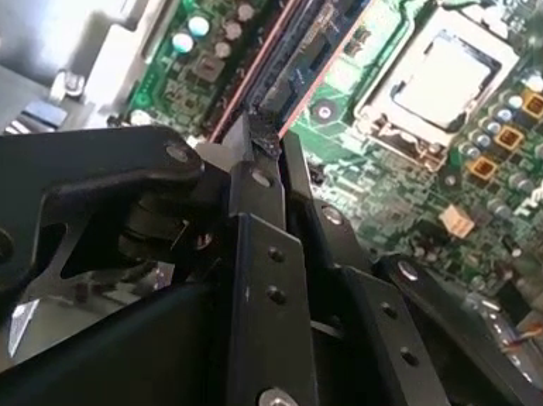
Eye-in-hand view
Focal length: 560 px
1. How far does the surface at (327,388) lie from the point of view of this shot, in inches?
3.2 inches.
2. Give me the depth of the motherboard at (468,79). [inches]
9.9 inches.
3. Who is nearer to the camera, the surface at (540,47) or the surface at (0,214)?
The surface at (0,214).
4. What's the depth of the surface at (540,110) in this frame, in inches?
10.2 inches.
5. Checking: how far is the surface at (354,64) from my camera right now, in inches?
9.8 inches.
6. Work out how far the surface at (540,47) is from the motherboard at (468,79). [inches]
1.4 inches.
